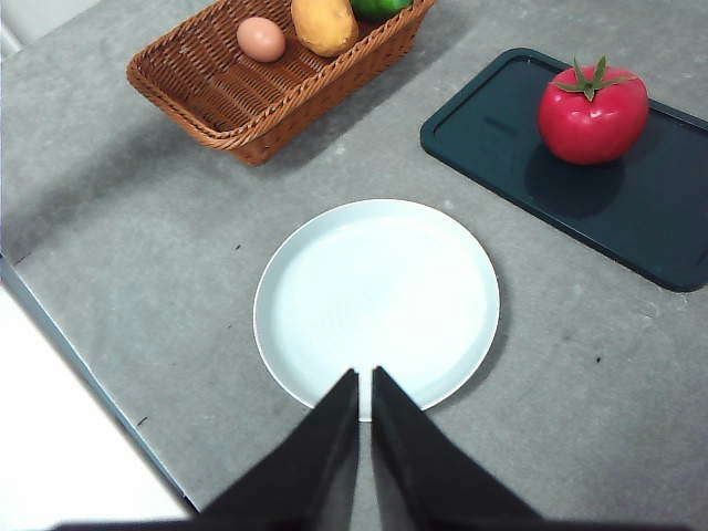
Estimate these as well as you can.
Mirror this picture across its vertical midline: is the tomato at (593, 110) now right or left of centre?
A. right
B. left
B
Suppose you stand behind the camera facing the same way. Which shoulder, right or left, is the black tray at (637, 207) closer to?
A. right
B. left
A
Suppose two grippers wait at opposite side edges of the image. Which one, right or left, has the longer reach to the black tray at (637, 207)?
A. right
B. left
B
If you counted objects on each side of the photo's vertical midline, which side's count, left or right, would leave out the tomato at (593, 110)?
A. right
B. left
B
